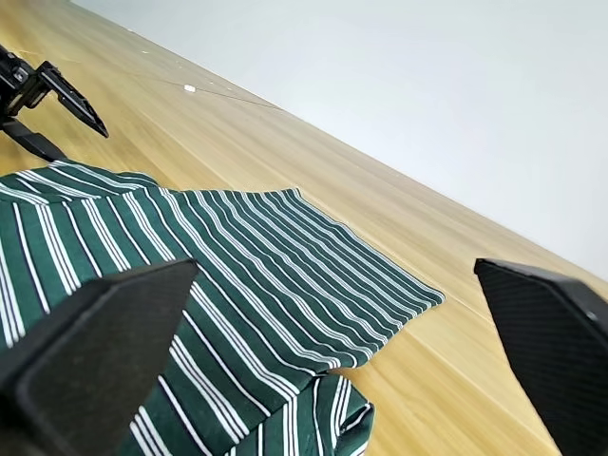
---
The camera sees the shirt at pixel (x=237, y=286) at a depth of 0.248 meters.
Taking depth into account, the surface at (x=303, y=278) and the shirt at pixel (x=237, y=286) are 0.069 meters apart.
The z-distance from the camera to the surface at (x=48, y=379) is 0.042 meters.
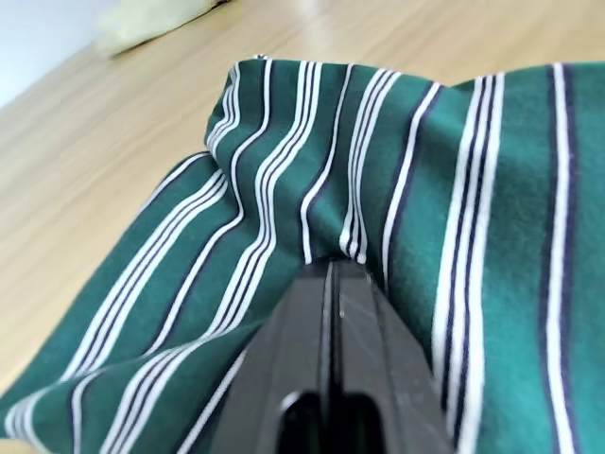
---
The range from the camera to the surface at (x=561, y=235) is 0.078 meters.
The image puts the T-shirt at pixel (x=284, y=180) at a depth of 0.114 meters.
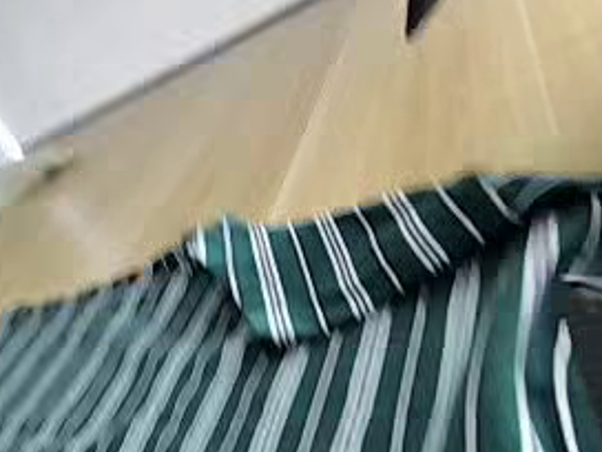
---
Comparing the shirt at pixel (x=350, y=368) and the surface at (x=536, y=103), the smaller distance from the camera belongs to the shirt at pixel (x=350, y=368).
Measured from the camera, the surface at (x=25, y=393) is 0.371 meters away.
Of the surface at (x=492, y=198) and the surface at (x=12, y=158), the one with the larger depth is the surface at (x=12, y=158).
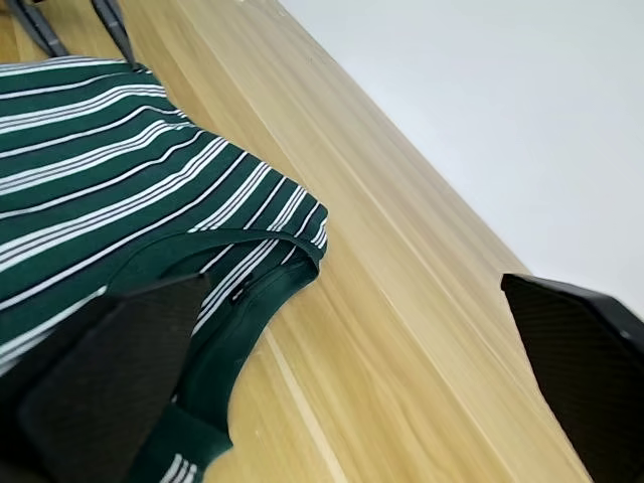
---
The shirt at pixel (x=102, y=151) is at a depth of 0.205 meters.
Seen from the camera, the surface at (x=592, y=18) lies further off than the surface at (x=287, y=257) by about 0.235 meters.
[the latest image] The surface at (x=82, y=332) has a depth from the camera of 0.051 meters.
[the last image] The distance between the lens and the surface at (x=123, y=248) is 0.176 meters.
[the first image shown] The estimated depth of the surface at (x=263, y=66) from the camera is 0.835 meters.
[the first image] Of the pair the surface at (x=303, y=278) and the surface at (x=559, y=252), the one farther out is the surface at (x=559, y=252).
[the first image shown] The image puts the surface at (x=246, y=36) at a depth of 0.835 meters.
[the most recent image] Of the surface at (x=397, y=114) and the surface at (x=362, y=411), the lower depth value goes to the surface at (x=362, y=411).
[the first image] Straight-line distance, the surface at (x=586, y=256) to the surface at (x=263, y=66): 0.910 meters.
